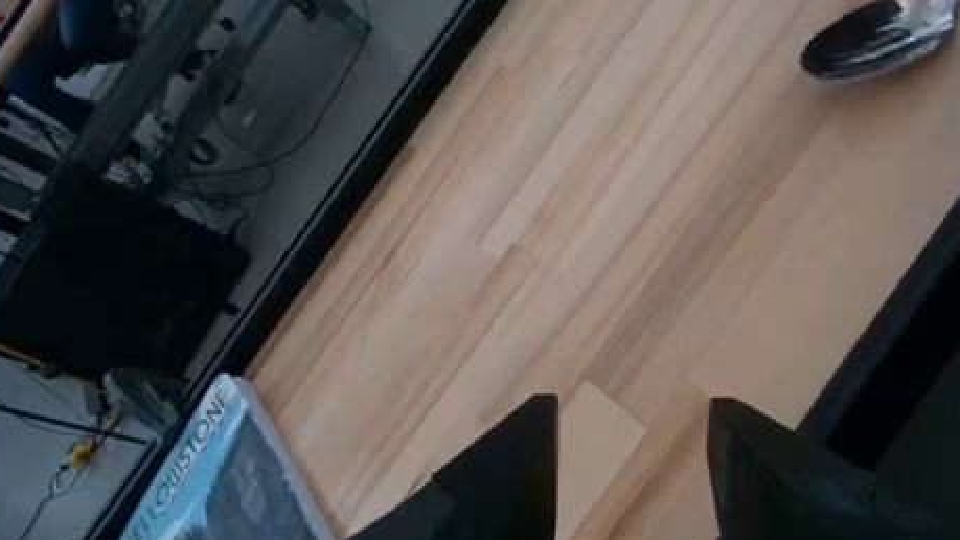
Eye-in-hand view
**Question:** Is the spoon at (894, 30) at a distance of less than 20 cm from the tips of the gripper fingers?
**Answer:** no

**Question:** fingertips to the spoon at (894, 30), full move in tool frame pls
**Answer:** 11.6 cm right; 7.1 cm up; 19.8 cm forward

